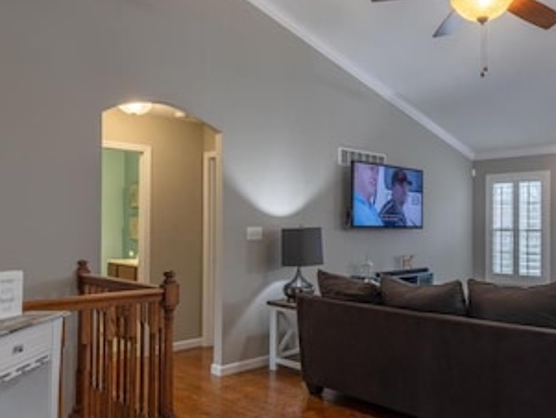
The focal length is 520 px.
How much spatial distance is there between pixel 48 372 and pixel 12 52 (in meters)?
2.44

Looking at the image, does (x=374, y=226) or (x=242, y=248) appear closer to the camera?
(x=242, y=248)

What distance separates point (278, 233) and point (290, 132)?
1053 millimetres

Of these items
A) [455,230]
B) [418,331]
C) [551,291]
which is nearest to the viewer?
[551,291]

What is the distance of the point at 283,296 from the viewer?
5.25 meters

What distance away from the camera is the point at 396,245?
20.8 ft

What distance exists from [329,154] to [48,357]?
3.85 metres

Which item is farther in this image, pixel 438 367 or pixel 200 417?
pixel 200 417

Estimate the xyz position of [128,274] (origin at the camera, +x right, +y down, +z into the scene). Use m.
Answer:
(-1.66, 0.76, 6.41)

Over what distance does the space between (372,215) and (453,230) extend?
6.49ft

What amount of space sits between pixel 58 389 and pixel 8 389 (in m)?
0.19

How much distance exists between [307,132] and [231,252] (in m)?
1.54

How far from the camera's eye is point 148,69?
4.49m

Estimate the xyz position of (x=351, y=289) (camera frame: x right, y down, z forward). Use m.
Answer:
(0.56, 0.58, 3.72)

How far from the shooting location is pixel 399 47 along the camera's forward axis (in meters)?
5.24

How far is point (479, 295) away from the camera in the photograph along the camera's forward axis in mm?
2996

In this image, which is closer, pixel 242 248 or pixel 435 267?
pixel 242 248

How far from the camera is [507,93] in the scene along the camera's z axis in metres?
5.57

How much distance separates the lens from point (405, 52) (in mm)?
5311

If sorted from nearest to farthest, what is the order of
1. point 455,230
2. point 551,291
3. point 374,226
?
point 551,291 < point 374,226 < point 455,230

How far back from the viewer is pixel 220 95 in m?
4.88

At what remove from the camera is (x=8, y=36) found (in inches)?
154

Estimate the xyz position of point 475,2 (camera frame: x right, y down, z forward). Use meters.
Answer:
(1.09, -1.13, 2.71)
